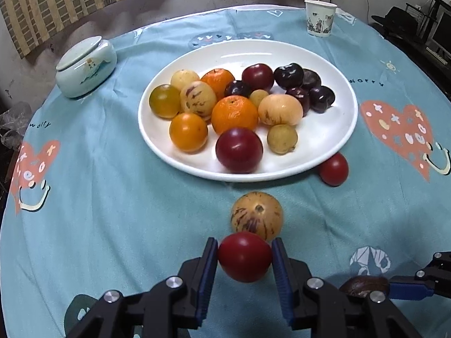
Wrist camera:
With +z pointing forward from the camera, does the paper cup have the greater z coordinate compared with the red tomato at (244, 255)?
[A] yes [B] no
-> [A]
If you read the image row by row starting at the bottom edge, which of the red tomato at (244, 255) or the paper cup comes up first?
[A] the red tomato [B] the paper cup
-> [A]
Which way would a fan aimed from the red tomato at (244, 255) at the paper cup push the air, left or right as seen by the camera?
[A] right [B] left
-> [A]
If a flashlight at the paper cup were aimed straight at the red tomato at (244, 255), which way across the photo would its beam point, right or left?
[A] right [B] left
-> [B]
With equal real widths, which would appear narrower in the image: the paper cup or the red tomato at (244, 255)?
[A] the red tomato [B] the paper cup
-> [B]
Would a line sliding down from the top of the photo reach the paper cup before the red tomato at (244, 255)?
[A] no [B] yes
-> [B]
